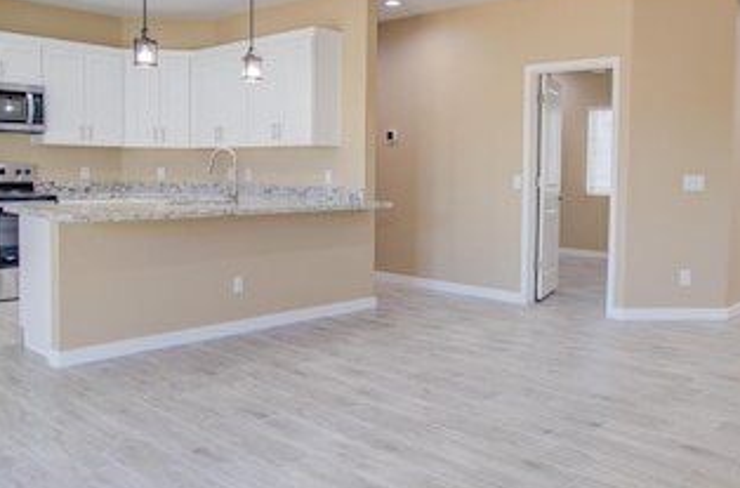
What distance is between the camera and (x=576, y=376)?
405 cm

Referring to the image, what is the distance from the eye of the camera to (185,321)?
189 inches

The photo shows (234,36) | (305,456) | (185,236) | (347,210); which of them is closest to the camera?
(305,456)

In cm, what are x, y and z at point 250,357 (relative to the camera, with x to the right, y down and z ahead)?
(-76, 73, 448)

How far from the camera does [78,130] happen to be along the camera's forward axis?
22.3 ft

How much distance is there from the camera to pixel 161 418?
3.43 metres

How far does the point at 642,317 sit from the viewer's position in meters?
5.44

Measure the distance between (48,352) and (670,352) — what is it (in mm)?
4054

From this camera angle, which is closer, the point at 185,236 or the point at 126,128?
the point at 185,236

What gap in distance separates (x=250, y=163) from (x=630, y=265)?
3.87 metres

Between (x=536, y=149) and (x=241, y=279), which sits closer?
(x=241, y=279)

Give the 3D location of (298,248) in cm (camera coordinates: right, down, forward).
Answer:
(-56, 3, 543)

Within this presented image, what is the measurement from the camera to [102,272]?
4.36 m

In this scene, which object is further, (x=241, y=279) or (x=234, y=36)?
(x=234, y=36)

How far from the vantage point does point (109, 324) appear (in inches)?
174

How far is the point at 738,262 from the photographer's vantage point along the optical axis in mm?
5607

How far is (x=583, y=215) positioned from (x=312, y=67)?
5.14 meters

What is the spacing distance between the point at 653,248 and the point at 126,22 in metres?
5.81

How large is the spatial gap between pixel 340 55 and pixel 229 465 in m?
3.94

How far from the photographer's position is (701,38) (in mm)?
5181

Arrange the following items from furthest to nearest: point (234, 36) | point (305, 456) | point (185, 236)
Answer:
point (234, 36) > point (185, 236) > point (305, 456)

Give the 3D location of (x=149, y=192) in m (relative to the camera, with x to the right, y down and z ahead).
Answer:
(-2.38, -0.58, 7.47)

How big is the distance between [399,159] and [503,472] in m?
4.64
